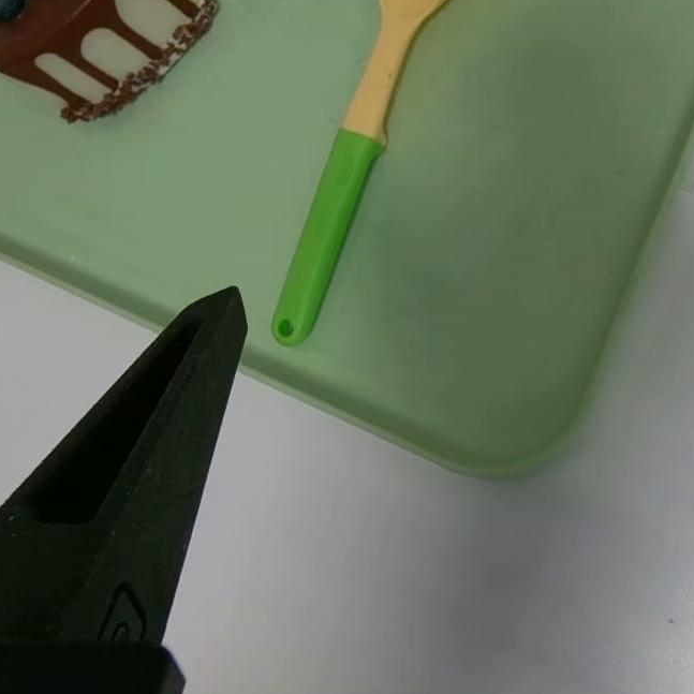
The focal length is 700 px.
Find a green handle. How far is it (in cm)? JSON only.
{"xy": [352, 156], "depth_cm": 23.6}
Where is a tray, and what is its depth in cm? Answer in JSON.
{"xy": [143, 204], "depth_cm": 27.3}
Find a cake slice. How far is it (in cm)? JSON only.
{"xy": [100, 16], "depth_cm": 23.7}
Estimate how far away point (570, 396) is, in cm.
22.7
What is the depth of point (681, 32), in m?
0.222
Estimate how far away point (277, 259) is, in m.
0.256
